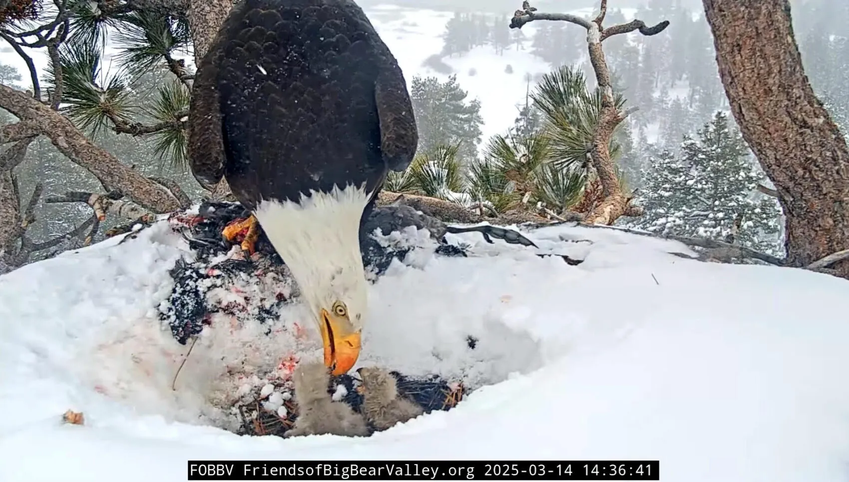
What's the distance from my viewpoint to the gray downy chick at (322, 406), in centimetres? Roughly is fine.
around 100 centimetres
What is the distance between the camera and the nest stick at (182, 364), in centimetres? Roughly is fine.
around 98 centimetres
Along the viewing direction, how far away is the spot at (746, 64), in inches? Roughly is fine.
around 44 inches
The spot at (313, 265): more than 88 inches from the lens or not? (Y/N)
N
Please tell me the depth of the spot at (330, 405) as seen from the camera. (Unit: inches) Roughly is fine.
around 40 inches
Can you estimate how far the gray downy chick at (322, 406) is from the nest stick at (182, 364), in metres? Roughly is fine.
around 0.22 metres
